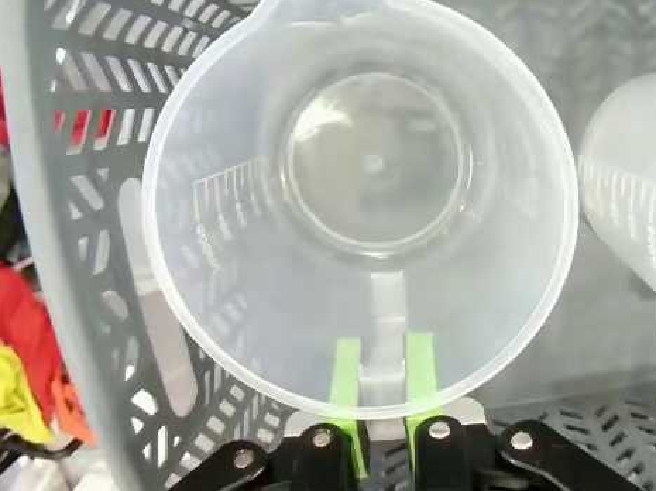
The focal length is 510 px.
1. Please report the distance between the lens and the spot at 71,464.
1.490 m.
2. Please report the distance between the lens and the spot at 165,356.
0.165 m.
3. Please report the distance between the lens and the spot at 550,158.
0.105 m.
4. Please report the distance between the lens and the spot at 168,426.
0.160 m.
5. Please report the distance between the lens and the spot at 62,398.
1.135 m.
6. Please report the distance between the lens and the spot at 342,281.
0.192 m.
